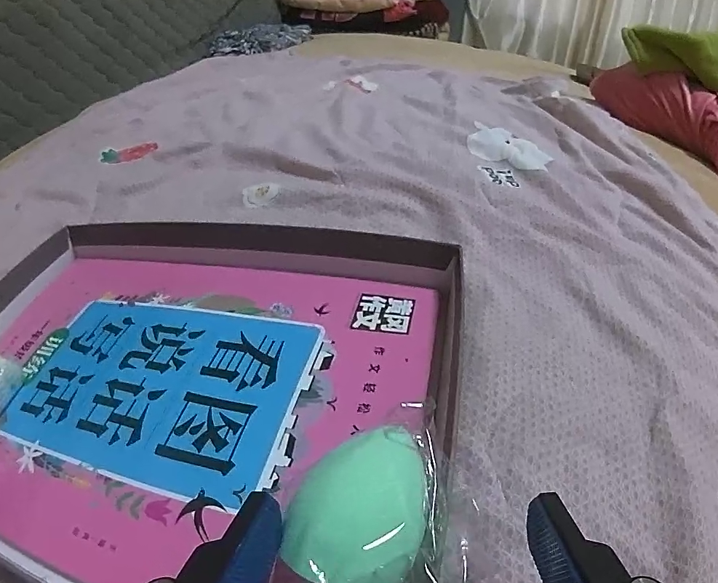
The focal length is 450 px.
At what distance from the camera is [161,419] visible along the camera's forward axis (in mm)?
185

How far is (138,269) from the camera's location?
29.4 centimetres

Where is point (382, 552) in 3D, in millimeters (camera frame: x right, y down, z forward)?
(5, 68, 104)

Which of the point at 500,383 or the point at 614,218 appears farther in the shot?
the point at 614,218

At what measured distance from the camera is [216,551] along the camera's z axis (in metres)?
0.079

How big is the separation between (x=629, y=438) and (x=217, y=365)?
204mm

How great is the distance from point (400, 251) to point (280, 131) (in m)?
0.284

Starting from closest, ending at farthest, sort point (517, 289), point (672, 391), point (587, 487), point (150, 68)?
point (587, 487), point (672, 391), point (517, 289), point (150, 68)

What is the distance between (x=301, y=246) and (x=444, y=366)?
126 mm

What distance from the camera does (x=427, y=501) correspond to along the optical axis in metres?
0.117

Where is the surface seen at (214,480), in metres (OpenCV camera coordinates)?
(-0.059, 0.072, 0.160)

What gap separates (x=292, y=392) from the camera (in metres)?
0.200

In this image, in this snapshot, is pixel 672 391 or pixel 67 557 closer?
pixel 67 557

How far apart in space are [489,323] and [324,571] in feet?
0.546

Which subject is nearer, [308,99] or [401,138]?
[401,138]

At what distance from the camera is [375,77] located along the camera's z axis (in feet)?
2.273

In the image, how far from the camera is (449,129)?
48.7cm

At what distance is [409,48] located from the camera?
3.887 ft

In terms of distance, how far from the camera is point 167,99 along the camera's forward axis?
62.6 centimetres

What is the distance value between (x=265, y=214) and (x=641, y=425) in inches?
11.27

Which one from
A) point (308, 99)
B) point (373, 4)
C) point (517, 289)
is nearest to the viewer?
point (517, 289)

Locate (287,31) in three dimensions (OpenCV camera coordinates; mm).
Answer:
(-246, -853, 1272)
